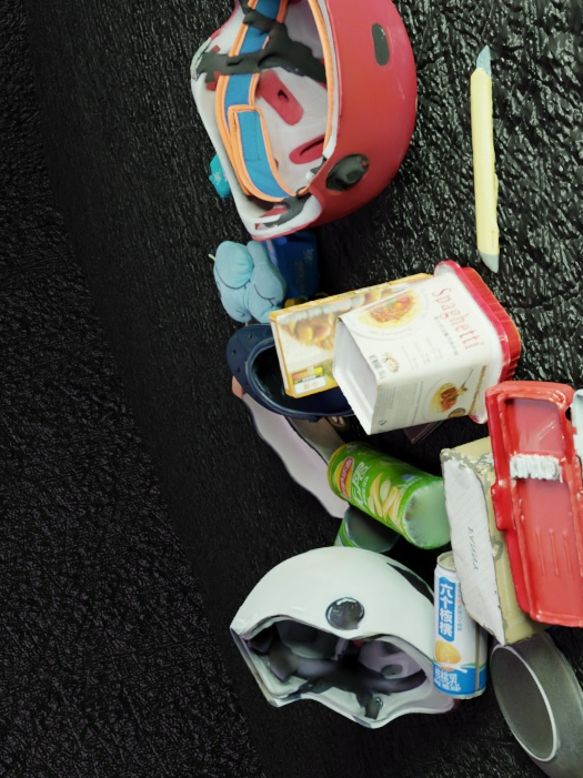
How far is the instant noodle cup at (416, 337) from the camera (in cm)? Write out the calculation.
Edge pixels: (334, 347), (521, 347)
Physical span across the view ~ 15.4 cm
Apparent span = 521 - 334 = 187 px
Focal length ~ 1020 px
Depth = focal length * physical span / apparent span = 1020 * 15.4 / 187 = 84.0 cm
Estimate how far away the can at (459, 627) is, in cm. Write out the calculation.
Edge pixels: (451, 551), (449, 696)
Physical span across the view ~ 14.2 cm
Apparent span = sqrt((451 - 449)**2 + (696 - 551)**2) = 145 px
Depth = focal length * physical span / apparent span = 1020 * 14.2 / 145 = 99.9 cm
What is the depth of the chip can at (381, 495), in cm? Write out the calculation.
Edge pixels: (328, 460), (449, 538)
Physical span across the view ~ 15.1 cm
Apparent span = sqrt((449 - 328)**2 + (538 - 460)**2) = 144 px
Depth = focal length * physical span / apparent span = 1020 * 15.1 / 144 = 107.0 cm
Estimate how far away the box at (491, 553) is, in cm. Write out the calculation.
Edge pixels: (455, 447), (514, 643)
Physical span across the view ~ 17.7 cm
Apparent span = sqrt((514 - 455)**2 + (643 - 447)**2) = 205 px
Depth = focal length * physical span / apparent span = 1020 * 17.7 / 205 = 88.1 cm
